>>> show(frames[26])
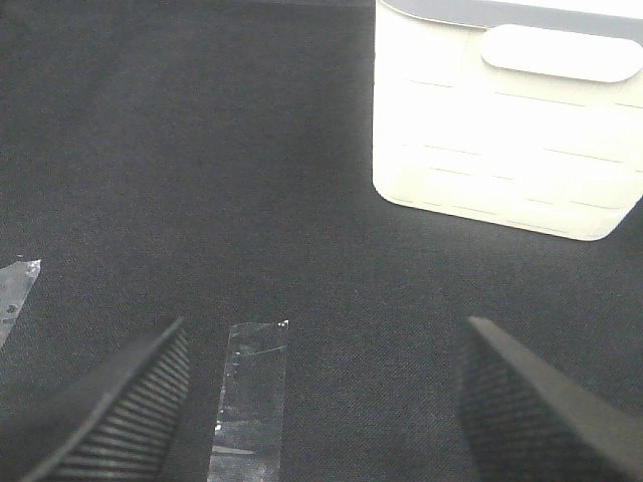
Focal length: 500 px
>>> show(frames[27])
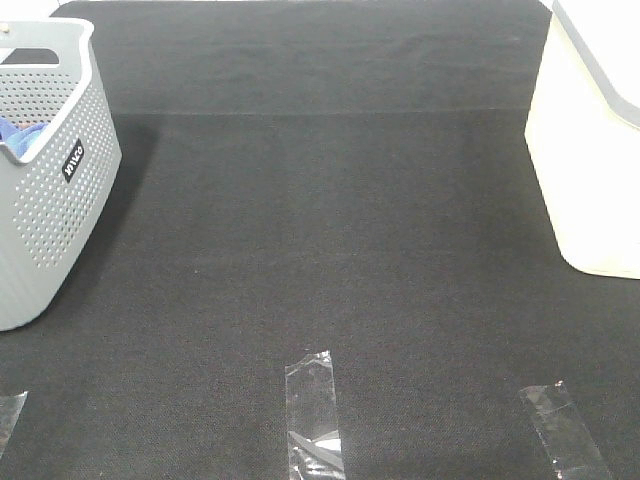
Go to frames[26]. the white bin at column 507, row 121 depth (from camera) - 34.3 cm.
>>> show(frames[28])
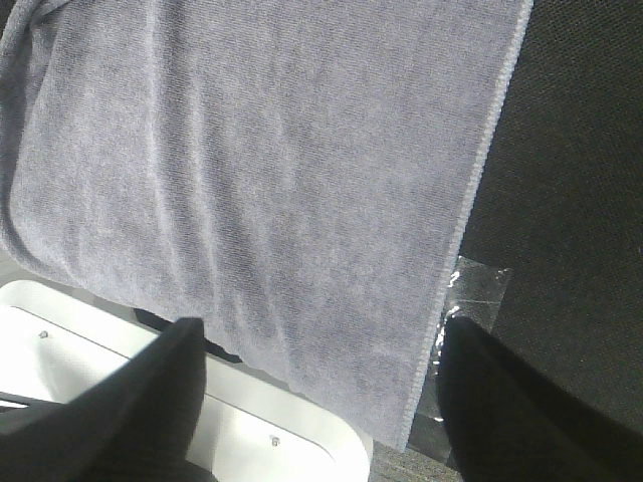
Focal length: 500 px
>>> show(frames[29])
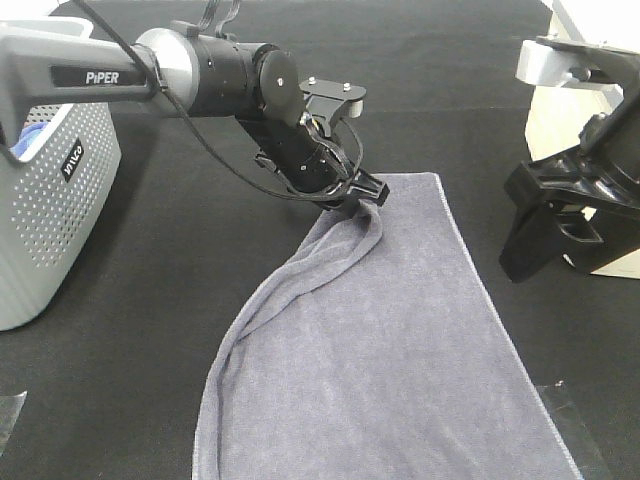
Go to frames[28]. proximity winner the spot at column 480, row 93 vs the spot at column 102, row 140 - The spot at column 480, row 93.
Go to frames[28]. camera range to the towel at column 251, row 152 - 28.8 cm.
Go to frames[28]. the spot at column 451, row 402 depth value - 11.1 cm.
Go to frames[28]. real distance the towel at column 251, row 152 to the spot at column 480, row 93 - 12.7 cm.
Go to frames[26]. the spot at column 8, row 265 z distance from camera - 39.8 cm.
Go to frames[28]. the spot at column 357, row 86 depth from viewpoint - 27.0 cm.
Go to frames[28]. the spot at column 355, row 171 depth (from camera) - 27.6 cm.
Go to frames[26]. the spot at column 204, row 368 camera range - 35.3 cm.
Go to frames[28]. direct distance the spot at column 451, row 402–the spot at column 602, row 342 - 19.5 cm.
